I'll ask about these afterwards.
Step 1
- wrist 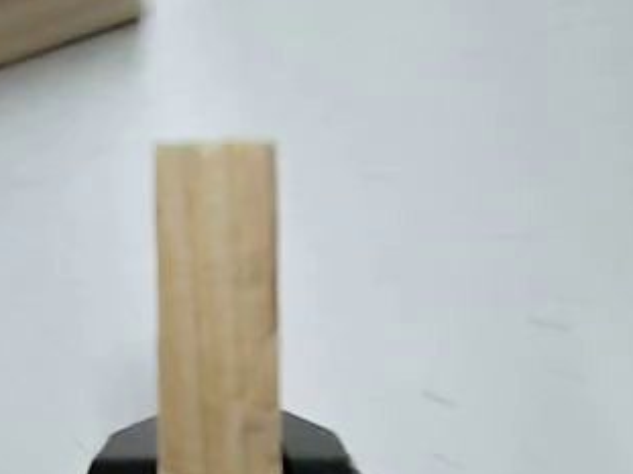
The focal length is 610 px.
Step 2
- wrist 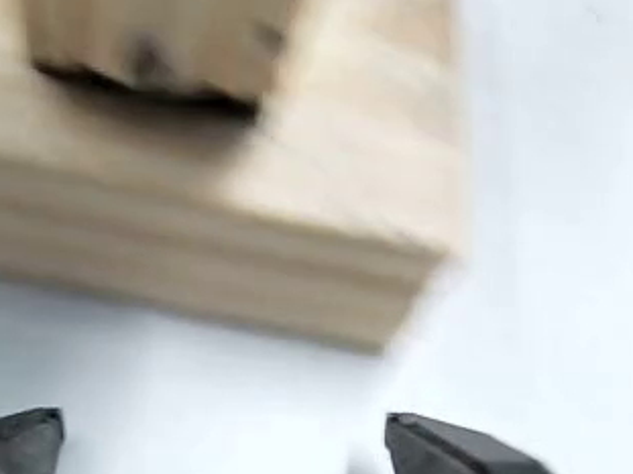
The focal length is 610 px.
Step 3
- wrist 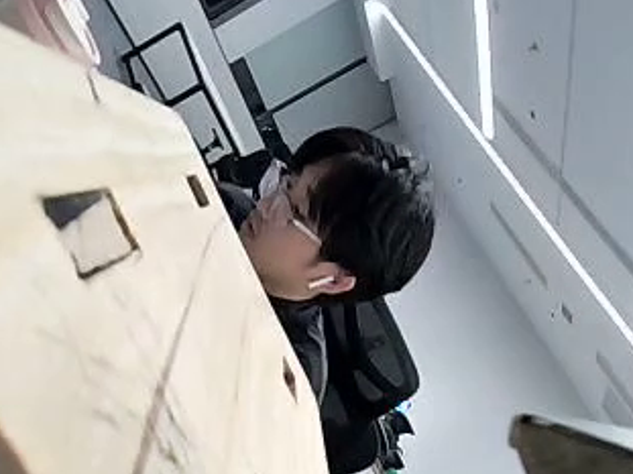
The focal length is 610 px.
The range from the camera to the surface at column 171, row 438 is 6.6 centimetres.
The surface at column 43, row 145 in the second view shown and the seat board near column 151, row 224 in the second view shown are 2.1 centimetres apart.
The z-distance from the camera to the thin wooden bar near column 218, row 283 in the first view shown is 6.3 centimetres.
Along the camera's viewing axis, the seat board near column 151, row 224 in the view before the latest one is 10.3 centimetres out.
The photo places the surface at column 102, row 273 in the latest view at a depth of 7.2 centimetres.
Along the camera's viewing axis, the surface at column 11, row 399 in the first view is 11.5 centimetres out.
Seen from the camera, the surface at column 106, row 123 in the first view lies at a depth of 13.5 centimetres.
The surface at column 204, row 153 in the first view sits 6.4 centimetres from the camera.
